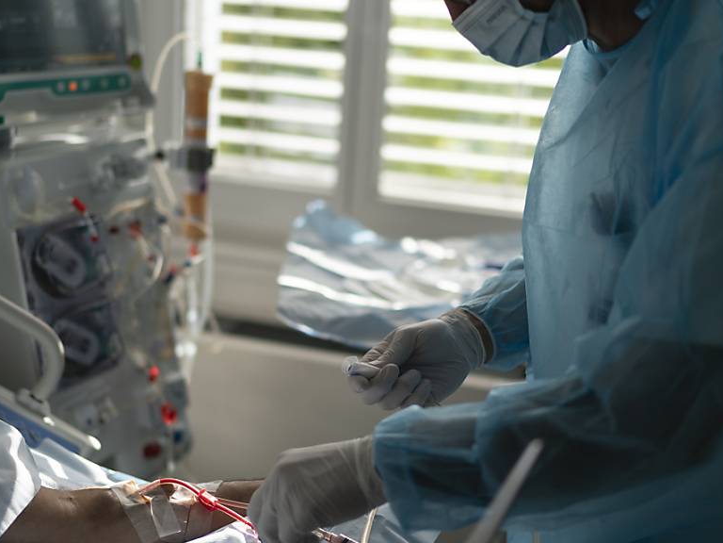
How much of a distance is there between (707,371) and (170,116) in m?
2.02

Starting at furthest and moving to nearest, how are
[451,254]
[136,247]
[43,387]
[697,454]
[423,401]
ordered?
1. [451,254]
2. [136,247]
3. [43,387]
4. [423,401]
5. [697,454]

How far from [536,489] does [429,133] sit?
1724mm

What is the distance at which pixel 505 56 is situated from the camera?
102 centimetres

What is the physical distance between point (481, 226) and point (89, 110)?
3.67ft

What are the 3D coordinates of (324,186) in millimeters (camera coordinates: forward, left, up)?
(2574, 100, 229)

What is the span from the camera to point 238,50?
251 cm

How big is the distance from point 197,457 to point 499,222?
37.7 inches

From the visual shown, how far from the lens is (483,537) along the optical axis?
2.35 feet

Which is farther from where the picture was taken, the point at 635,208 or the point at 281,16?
the point at 281,16

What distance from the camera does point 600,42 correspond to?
39.2 inches

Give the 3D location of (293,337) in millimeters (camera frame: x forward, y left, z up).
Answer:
(2556, 182, -177)

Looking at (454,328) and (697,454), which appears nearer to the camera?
(697,454)

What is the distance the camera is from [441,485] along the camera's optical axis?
82 centimetres

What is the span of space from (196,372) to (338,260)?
1.63ft

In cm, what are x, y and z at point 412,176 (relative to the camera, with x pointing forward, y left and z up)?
(253, -14, 25)

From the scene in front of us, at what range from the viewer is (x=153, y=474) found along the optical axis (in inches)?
73.6

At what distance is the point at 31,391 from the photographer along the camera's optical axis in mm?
1470

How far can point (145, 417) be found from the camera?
181cm

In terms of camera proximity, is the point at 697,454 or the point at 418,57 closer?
the point at 697,454

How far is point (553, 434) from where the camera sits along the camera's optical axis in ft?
2.61

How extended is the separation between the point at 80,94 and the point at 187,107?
298 mm

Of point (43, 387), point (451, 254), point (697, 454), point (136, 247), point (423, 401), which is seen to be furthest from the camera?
point (451, 254)
